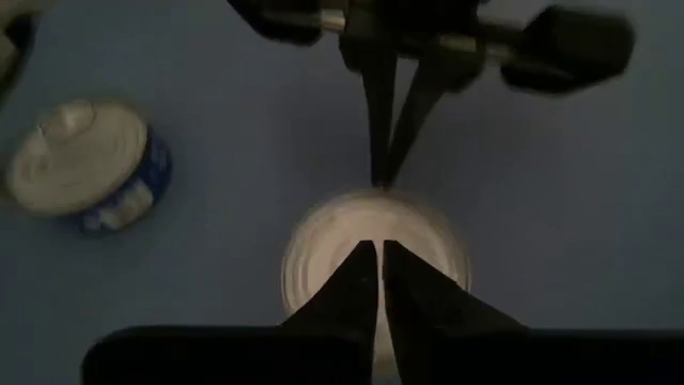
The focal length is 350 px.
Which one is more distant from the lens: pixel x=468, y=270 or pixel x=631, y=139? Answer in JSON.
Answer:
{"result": "pixel x=631, y=139"}
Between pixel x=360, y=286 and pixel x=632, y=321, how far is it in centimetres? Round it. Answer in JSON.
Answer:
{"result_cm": 18}
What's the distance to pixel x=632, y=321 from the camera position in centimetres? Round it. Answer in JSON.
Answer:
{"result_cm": 17}
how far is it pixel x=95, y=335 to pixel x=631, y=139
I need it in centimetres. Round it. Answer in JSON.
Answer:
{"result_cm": 34}
